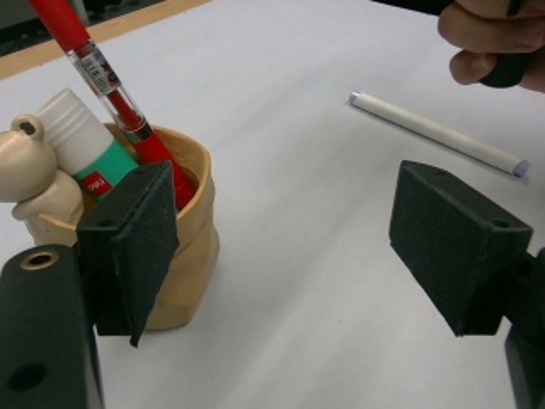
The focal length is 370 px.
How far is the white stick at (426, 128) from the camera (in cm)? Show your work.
Real size ≈ 14.3 cm
Edge pixels: (350, 97), (524, 169)
Size in the image = sqrt((524 - 350)^2 + (169 - 97)^2) = 188 px
Depth = focal length * real size / size in the image = 370 * 14.3 / 188 = 28.1 cm
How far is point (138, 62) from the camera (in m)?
0.38
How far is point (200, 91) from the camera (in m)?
0.34
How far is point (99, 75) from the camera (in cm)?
14.6
